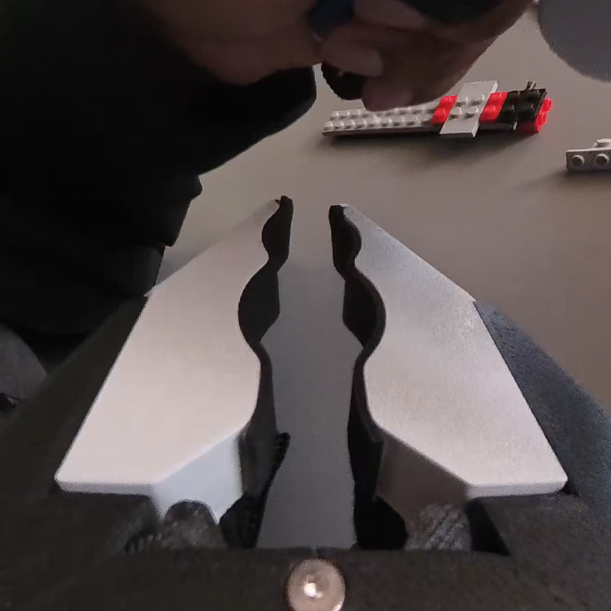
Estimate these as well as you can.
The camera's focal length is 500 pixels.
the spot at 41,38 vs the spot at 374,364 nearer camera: the spot at 374,364
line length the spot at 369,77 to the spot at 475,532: 111 millimeters
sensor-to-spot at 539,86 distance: 213 millimeters
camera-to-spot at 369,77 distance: 129 millimeters
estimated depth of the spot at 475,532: 66 millimeters
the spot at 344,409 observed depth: 188 millimeters
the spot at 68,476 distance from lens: 68 millimeters
